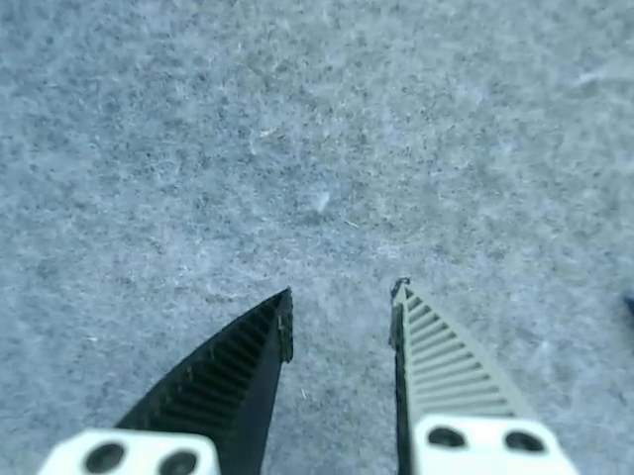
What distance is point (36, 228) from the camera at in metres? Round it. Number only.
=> 0.14
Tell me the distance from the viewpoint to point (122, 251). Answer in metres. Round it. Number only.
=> 0.14
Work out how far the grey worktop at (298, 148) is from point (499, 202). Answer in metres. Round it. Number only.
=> 0.06
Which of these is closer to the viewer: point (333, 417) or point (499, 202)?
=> point (499, 202)
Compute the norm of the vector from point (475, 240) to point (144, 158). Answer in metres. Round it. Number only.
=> 0.10
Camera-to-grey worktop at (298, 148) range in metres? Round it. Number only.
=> 0.13
